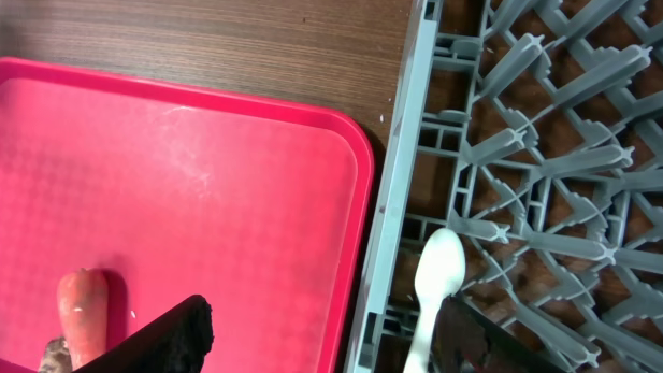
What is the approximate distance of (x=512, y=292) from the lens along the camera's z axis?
254 mm

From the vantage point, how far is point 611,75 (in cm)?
20.1

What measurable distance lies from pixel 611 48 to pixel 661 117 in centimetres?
6.1

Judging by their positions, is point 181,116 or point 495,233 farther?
point 181,116

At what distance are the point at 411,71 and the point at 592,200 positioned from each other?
0.177 metres

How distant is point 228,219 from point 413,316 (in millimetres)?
171

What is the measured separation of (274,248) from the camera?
29.4 cm

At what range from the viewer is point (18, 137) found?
0.334 meters

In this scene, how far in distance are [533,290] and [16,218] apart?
1.529ft

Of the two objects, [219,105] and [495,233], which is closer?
[495,233]

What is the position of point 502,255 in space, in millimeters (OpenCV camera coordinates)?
(129, 52, 265)

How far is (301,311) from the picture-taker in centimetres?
28.8

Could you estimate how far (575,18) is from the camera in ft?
0.830

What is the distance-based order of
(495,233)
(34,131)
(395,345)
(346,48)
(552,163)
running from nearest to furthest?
1. (495,233)
2. (552,163)
3. (395,345)
4. (346,48)
5. (34,131)

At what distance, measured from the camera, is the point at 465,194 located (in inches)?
10.40

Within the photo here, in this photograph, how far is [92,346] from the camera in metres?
0.287

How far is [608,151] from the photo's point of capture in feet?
0.613

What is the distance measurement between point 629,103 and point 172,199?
0.368 metres

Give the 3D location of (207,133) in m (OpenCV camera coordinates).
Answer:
(-0.111, -0.047, 0.308)

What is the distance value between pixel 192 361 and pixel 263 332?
8.83 inches

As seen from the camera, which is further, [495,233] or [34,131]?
[34,131]

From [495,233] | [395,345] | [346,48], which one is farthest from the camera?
[346,48]

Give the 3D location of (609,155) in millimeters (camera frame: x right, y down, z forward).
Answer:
(146, -16, 185)
